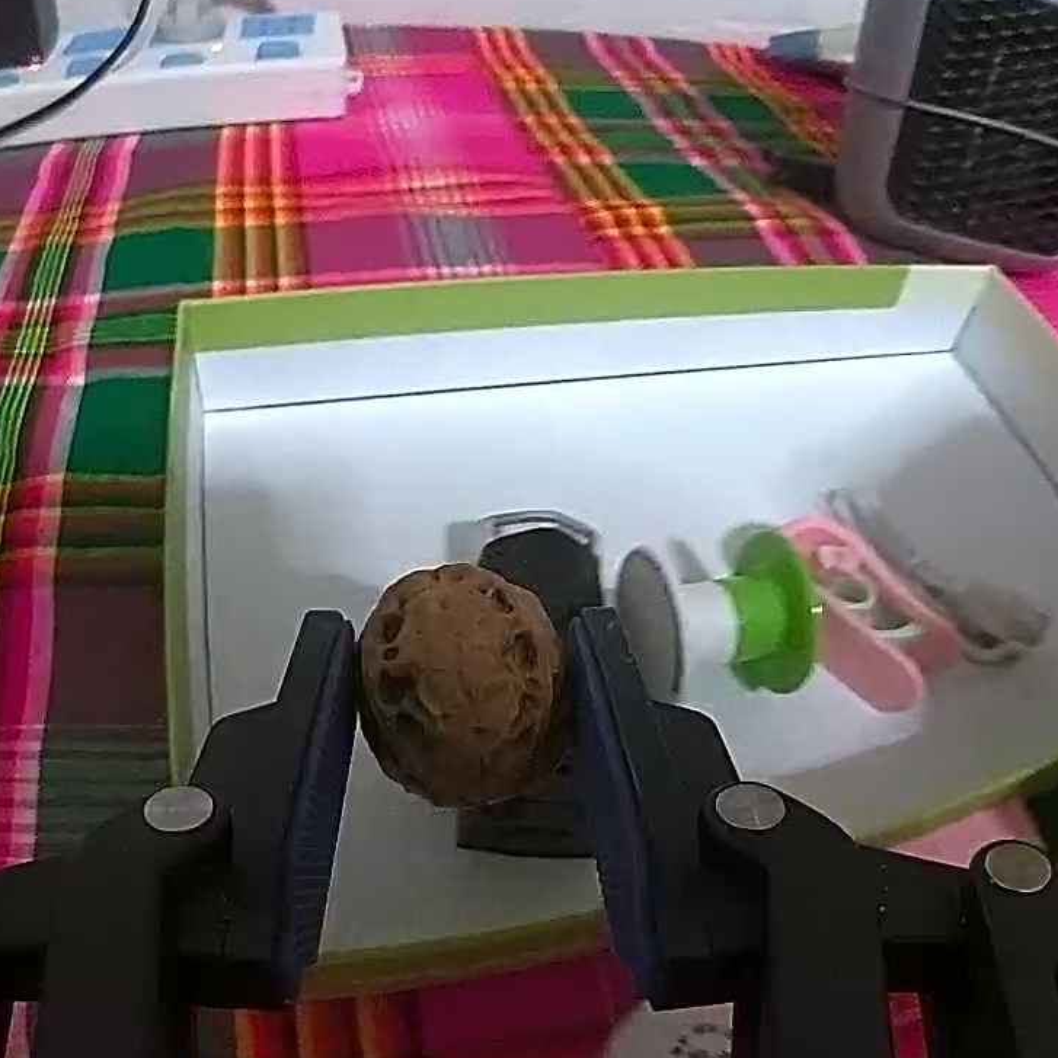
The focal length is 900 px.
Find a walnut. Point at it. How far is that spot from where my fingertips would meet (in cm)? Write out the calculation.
Where the fingertips would meet: at (454, 640), depth: about 13.1 cm
Walnut: at (460, 657), depth: about 10.5 cm
Ahead = object depth - fingertip depth = 10.5 - 13.1 = -2.6 cm
Right of the fingertips: about 0.1 cm
Down from the fingertips: about -0.5 cm
Distance = sqrt(ahead^2 + right^2 + down^2) = sqrt((-2.6)^2 + 0.1^2 + (-0.5)^2) = 2.6 cm
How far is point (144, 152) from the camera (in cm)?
33.6
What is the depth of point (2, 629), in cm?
17.3
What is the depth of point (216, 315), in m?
0.204
